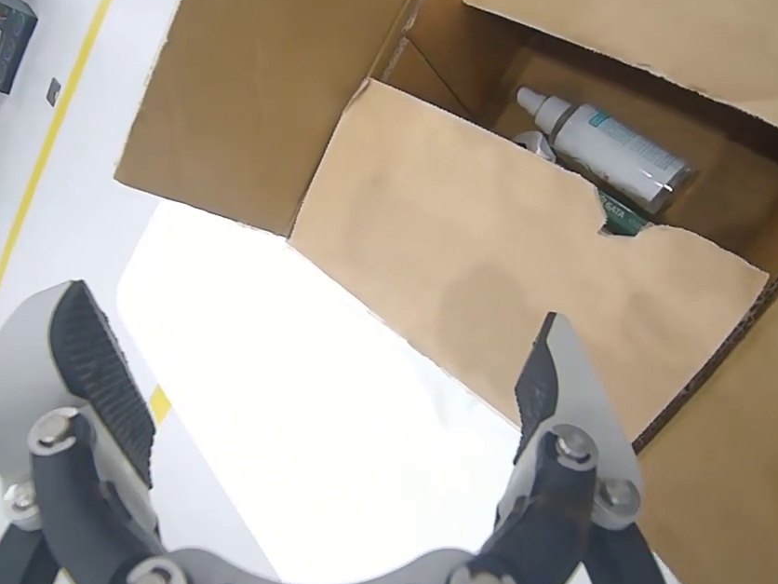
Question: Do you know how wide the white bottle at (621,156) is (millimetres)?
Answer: 37mm

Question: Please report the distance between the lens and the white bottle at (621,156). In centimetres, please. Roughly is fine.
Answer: 31cm

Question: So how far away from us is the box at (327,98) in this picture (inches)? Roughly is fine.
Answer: 11in

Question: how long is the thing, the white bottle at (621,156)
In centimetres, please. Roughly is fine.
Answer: 14cm

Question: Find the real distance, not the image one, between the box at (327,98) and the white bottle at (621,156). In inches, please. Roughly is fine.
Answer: 8in

